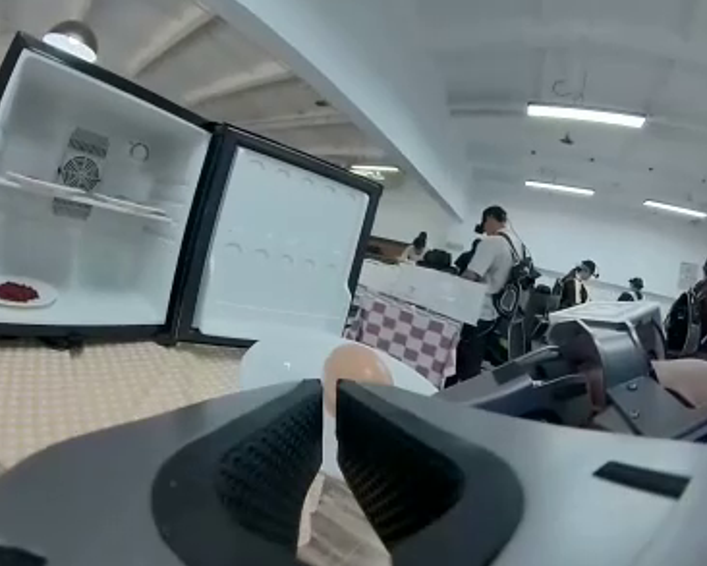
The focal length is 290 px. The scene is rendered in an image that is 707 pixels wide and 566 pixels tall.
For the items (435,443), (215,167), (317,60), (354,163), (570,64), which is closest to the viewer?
(435,443)

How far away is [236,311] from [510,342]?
1.791 meters

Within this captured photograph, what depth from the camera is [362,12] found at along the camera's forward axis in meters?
1.811

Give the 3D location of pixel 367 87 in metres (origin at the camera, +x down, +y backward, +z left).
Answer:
(-1.691, -2.198, -0.155)

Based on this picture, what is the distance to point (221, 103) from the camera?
13.789ft

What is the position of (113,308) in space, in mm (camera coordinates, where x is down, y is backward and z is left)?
(68, -488, 483)

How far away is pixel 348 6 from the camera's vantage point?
5.509ft

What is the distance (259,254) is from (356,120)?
7.749ft

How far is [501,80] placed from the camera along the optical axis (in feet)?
9.778

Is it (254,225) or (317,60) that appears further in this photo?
(317,60)

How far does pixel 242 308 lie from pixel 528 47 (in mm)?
3758

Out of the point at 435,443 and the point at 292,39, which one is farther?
the point at 292,39

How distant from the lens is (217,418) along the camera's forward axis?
0.263 feet

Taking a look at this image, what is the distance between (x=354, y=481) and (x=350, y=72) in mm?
2540

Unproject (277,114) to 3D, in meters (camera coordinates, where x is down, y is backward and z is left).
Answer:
(-2.890, -4.391, 1.300)

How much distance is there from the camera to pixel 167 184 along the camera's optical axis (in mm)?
562

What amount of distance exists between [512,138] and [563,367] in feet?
17.207

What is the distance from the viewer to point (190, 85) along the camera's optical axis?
3.890 m

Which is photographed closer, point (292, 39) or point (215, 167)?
point (215, 167)

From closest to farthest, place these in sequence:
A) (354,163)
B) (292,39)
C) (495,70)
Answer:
(292,39)
(495,70)
(354,163)

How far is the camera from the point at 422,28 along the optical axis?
246.4 centimetres

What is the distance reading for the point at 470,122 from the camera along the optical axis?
4.036 m

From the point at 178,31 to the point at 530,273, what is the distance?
4.916m
